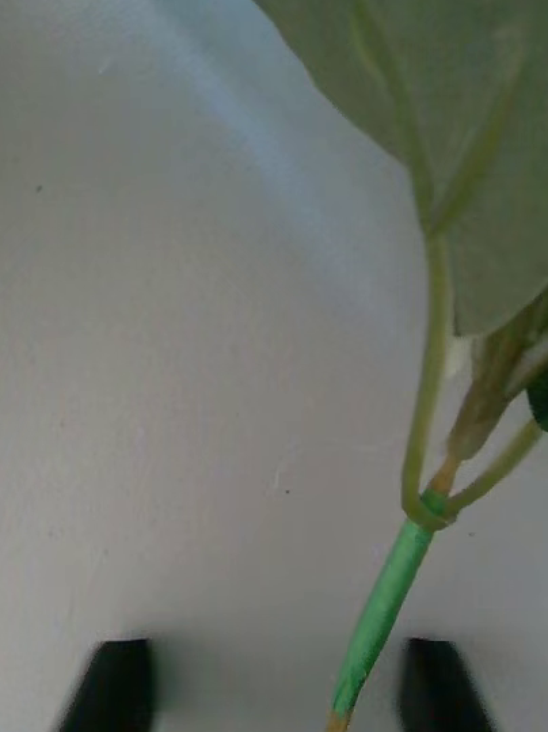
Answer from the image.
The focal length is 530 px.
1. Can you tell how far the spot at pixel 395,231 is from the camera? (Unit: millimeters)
Depth: 93 mm.
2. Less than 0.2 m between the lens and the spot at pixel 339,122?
yes
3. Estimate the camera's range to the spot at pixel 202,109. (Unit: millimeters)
91 mm from the camera.
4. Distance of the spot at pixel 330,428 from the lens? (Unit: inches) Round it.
Maybe 4 in.
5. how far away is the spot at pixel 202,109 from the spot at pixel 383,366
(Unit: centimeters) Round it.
Roughly 5 cm.
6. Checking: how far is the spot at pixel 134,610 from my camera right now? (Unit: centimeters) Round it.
Estimated at 10 cm.
